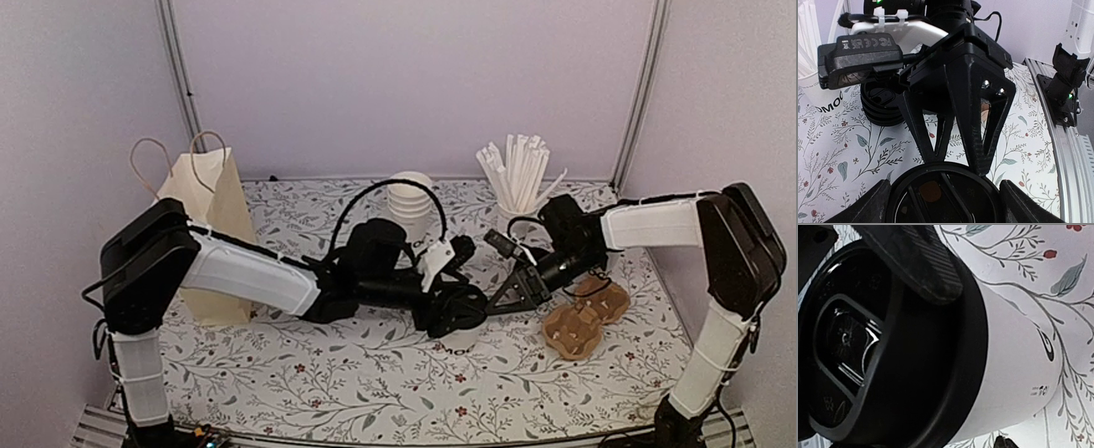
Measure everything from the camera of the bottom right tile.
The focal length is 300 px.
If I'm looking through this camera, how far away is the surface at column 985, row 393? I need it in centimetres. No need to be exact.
9 cm
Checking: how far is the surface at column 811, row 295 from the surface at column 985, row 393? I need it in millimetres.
69 mm
